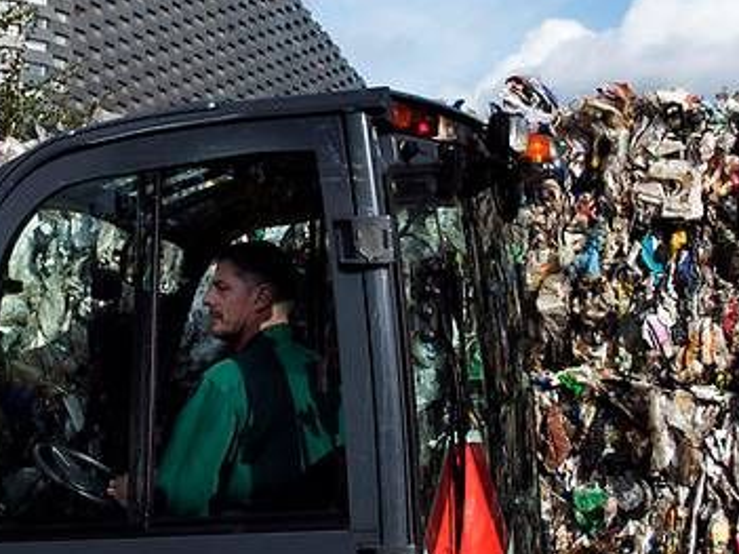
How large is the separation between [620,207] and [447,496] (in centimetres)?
234

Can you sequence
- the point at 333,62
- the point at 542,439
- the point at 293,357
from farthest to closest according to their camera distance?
the point at 333,62 > the point at 542,439 > the point at 293,357

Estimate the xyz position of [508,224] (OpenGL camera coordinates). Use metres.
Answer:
(0.33, 0.12, -3.79)

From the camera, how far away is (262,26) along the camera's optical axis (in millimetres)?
13115

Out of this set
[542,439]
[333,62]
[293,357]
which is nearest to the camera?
[293,357]

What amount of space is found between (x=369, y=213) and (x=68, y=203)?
69cm

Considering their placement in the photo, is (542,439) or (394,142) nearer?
(394,142)

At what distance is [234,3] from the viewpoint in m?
13.0

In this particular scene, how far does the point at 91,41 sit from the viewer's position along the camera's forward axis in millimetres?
11721

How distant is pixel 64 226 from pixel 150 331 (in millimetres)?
316

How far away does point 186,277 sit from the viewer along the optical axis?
3230 millimetres

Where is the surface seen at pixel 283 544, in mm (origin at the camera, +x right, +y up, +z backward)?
(-165, -509, -3020)

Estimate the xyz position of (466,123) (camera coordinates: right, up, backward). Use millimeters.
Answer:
(210, 334, -3526)

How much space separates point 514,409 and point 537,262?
172cm

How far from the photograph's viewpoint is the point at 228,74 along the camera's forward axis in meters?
12.4

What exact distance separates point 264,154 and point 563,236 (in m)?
2.31

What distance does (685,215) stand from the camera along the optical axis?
17.2 feet

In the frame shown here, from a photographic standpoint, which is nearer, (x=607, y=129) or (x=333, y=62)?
(x=607, y=129)

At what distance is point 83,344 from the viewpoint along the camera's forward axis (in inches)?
129

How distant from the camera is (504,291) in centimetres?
366

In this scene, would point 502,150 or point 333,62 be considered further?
point 333,62

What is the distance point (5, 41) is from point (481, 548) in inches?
323

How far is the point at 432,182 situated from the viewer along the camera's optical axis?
10.7ft
